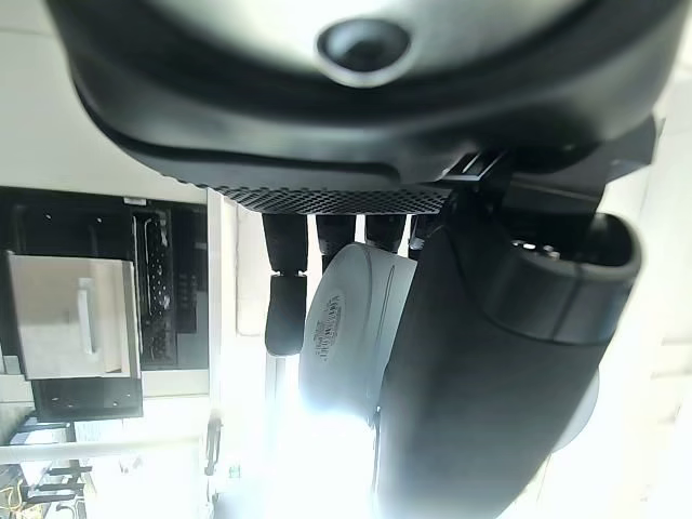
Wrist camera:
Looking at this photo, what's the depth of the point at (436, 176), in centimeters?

Looks like 6.3 centimeters.

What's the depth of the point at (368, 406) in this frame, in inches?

3.7 inches.

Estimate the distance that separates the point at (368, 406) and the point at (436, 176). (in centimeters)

Roughly 6.7 centimeters.

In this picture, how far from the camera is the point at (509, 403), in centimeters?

Its depth is about 6.1 centimeters.

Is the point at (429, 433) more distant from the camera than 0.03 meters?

Yes

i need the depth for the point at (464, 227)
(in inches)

Roughly 2.4 inches.

